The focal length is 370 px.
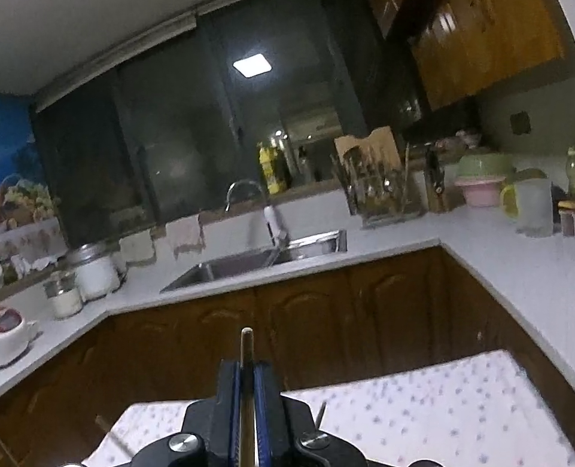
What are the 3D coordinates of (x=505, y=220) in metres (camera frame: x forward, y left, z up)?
(1.182, -0.802, 0.066)

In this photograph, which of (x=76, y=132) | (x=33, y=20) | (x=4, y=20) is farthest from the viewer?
(x=76, y=132)

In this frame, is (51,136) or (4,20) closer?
(4,20)

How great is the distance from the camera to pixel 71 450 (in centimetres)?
102.7

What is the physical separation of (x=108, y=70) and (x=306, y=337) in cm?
202.1

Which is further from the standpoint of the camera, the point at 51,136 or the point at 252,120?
the point at 51,136

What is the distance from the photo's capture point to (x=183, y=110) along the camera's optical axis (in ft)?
6.684

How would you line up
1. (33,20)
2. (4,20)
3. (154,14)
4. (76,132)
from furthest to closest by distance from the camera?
(76,132), (154,14), (33,20), (4,20)

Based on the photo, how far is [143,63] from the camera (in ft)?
6.596

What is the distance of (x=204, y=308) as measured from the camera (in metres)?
1.418

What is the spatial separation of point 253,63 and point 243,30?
0.744ft

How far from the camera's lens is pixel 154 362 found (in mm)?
1509

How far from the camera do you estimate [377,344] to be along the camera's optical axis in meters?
1.342

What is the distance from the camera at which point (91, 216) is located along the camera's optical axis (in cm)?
221.8

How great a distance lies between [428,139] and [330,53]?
0.696m

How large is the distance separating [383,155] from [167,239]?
48.01 inches

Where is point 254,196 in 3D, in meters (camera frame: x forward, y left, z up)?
(1.936, 0.171, 0.196)

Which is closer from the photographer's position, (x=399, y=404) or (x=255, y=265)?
(x=399, y=404)

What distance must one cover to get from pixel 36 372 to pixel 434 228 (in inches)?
62.24

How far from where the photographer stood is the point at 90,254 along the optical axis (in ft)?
5.677

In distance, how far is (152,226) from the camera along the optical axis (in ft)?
6.634

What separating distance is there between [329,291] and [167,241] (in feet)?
3.463

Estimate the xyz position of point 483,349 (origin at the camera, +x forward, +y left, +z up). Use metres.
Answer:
(0.867, -0.543, -0.295)
